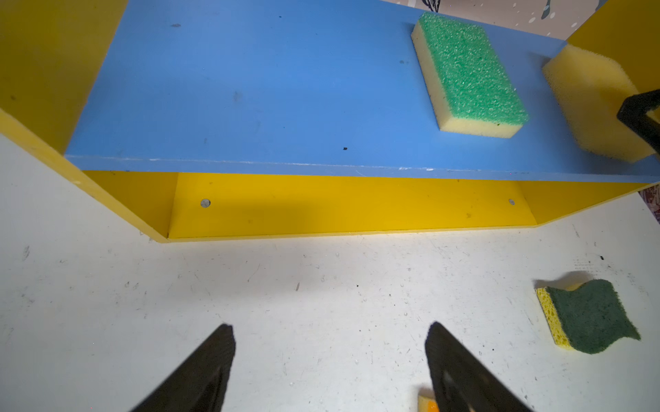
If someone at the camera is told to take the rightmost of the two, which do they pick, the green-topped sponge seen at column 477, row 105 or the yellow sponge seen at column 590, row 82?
the yellow sponge
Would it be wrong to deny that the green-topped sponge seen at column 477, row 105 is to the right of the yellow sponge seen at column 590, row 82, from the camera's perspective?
no
